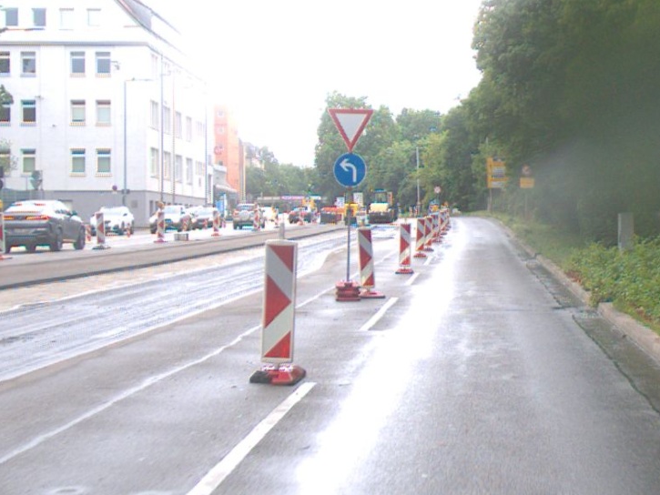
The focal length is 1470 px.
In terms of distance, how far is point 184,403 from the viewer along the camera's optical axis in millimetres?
11986

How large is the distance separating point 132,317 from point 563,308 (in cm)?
673

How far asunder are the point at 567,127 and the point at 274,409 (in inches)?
1593

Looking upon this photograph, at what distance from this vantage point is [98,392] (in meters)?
12.7

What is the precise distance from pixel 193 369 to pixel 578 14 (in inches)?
1123

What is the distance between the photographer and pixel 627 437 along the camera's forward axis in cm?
1008

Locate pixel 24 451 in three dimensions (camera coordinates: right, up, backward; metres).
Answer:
(-1.91, -1.23, -9.64)

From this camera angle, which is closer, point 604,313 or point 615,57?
point 604,313

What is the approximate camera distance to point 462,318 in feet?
70.8

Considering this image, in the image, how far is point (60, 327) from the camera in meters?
20.2

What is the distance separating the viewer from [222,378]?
45.7 feet

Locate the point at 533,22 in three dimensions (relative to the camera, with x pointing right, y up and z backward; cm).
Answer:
(699, 739, -5005)

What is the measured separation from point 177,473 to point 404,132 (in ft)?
60.1

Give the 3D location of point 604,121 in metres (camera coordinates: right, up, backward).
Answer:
(7.56, 3.31, -40.04)

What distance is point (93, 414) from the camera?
11.5 meters

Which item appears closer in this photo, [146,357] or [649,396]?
[649,396]

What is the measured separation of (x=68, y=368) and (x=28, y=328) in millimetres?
5525

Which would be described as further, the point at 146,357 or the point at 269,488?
the point at 146,357

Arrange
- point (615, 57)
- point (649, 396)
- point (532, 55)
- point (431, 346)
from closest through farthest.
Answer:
1. point (649, 396)
2. point (431, 346)
3. point (615, 57)
4. point (532, 55)

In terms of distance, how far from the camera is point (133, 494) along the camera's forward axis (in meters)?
8.21

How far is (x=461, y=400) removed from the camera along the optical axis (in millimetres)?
12018

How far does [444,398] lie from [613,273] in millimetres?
12888

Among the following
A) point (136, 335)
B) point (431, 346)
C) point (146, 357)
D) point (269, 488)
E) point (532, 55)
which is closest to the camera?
point (269, 488)
